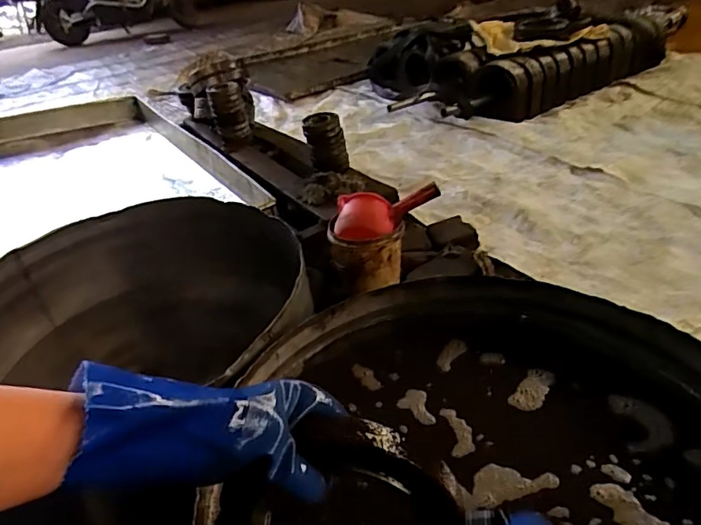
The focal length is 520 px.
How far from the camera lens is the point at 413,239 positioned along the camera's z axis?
1477 mm

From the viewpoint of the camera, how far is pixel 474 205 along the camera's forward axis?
1.650m

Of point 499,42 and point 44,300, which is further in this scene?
point 499,42

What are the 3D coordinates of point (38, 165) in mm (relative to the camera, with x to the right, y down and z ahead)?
(-1238, -386, 2068)

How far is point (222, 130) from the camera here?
2007 millimetres

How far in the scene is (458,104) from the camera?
2.161 metres

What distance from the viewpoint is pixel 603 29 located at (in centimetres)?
232.3

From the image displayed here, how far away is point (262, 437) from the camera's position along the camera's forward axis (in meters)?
0.418

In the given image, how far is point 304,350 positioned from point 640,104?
83.65 inches

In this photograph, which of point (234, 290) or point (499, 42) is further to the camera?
point (499, 42)

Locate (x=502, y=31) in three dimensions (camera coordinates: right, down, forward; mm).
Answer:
(690, -1047, 2364)

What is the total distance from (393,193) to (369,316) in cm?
77.7

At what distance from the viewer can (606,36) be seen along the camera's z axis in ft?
7.663

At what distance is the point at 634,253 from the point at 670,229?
0.166m

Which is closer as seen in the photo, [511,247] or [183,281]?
[183,281]

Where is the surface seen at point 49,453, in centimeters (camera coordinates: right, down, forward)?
(-19.7, 12.6, 34.2)

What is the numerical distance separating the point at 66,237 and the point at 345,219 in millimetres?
572

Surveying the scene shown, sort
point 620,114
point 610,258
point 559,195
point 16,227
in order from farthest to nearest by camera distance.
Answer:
point 620,114 > point 16,227 > point 559,195 > point 610,258

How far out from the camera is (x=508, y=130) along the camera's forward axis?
2.084m

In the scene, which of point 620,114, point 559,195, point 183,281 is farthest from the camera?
point 620,114

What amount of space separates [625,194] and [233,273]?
4.040 ft

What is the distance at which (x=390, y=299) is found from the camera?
772mm

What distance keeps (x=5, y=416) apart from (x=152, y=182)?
1.643 metres
